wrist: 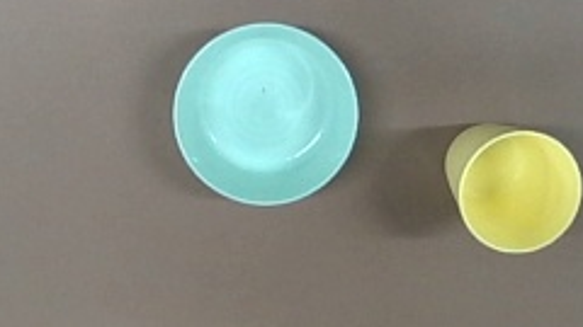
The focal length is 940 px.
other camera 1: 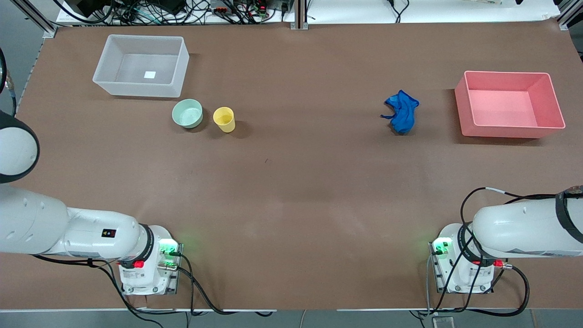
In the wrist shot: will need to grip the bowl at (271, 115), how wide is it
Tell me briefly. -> Around 12.4 cm, I'd say.
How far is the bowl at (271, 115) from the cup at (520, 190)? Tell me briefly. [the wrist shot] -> About 17.5 cm apart.
